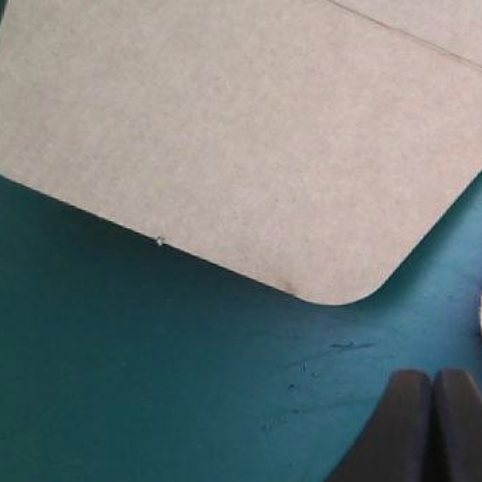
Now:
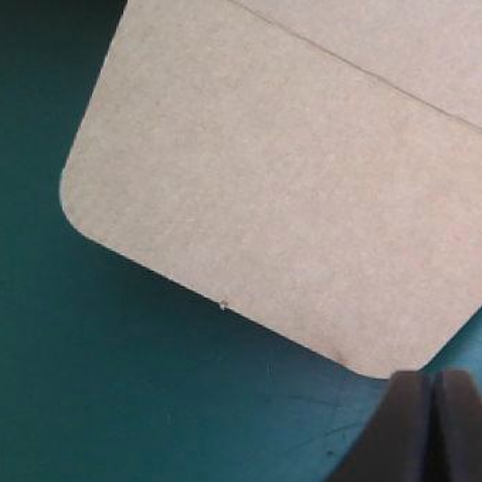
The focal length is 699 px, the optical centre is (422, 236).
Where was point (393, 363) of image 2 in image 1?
[345, 289]
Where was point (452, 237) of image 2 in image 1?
[400, 156]
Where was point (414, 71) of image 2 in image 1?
out of view
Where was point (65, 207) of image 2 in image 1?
out of view
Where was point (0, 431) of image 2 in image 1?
out of view
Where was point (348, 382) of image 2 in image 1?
[302, 312]
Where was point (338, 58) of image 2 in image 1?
out of view
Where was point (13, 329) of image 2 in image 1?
out of view
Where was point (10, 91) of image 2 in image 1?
out of view
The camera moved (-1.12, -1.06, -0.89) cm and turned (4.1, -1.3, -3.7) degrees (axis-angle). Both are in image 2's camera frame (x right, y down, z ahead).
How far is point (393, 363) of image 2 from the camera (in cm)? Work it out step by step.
Match in image 1: (345, 289)
Lens distortion: small
Corrected for the turn = (345, 289) rotated by (-4.1, 1.3, 3.7) degrees = (356, 335)
Shift in x = 356 - 393 = -37 px
Pixels from centre = 356 - 422 = -66 px
Depth = (focal length × move right - pixels from centre × move ahead) / shift = (699 × (-1.12) - (-66) × (-0.89)) / (-37) = (-782.88 - 58.74) / (-37) = -841.62 / (-37) = 22.7 cm
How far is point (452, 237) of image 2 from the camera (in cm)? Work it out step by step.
Match in image 1: (400, 156)
Lens distortion: small
Corrected for the turn = (400, 156) rotated by (-4.1, 1.3, 3.7) degrees = (420, 206)
Shift in x = 420 - 452 = -32 px
Pixels from centre = 420 - 422 = -2 px
Depth = (focal length × move right - pixels from centre × move ahead) / shift = (699 × (-1.12) - (-2) × (-0.89)) / (-32) = (-782.88 - 1.78) / (-32) = -784.66 / (-32) = 24.5 cm
